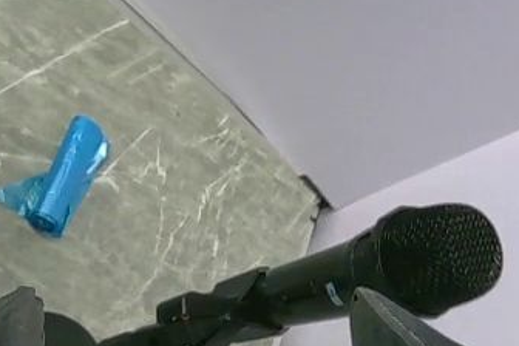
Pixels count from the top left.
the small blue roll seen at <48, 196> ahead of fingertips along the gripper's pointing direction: 27.2cm
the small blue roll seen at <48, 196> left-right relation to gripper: Left
